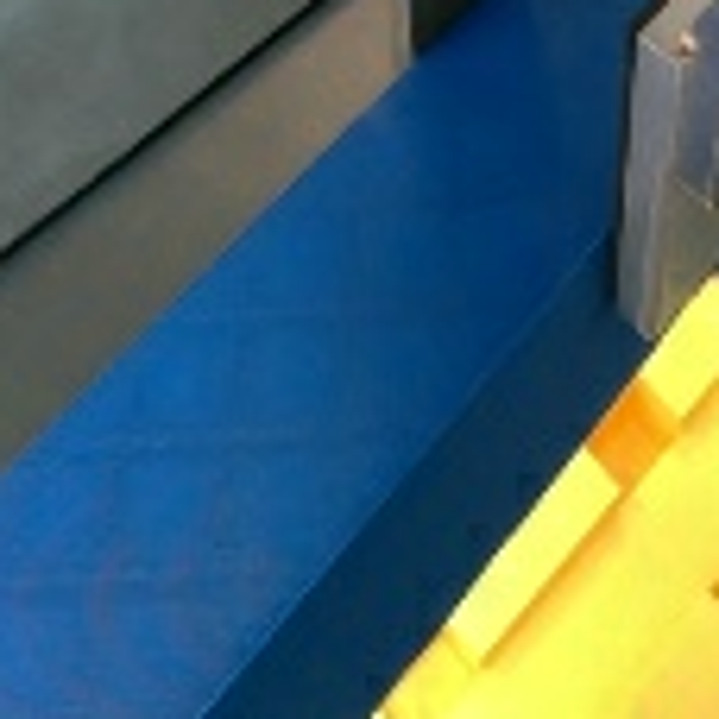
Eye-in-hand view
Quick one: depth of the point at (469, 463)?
0.123 m
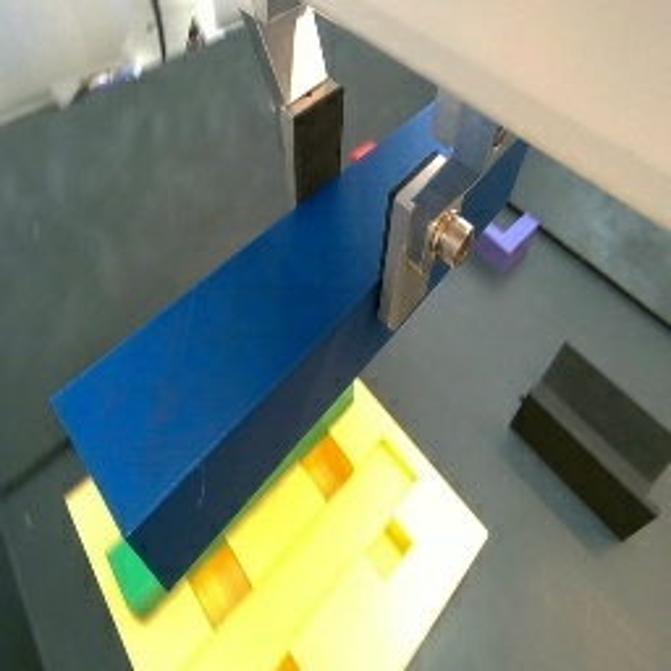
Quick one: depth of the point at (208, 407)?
0.114 m
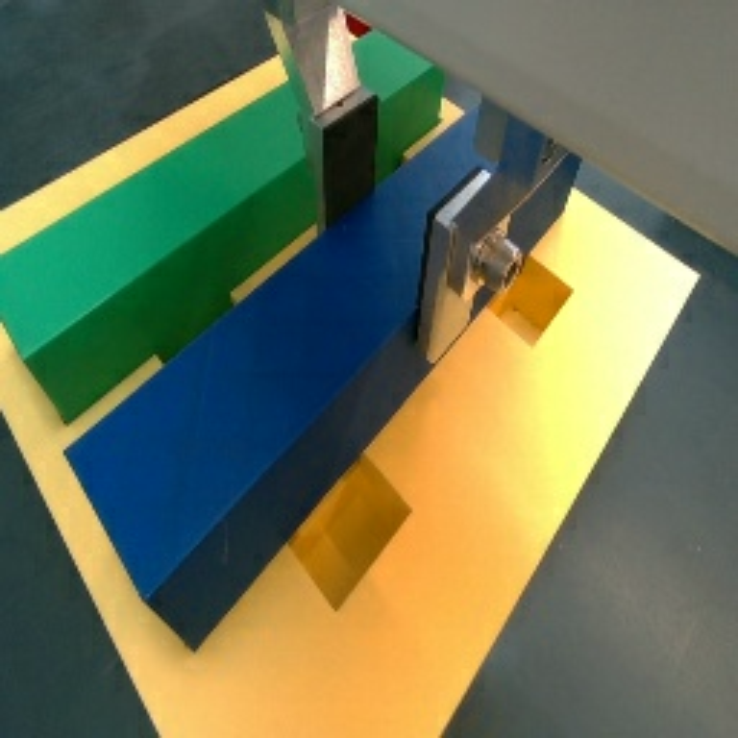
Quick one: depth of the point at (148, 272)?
0.147 m
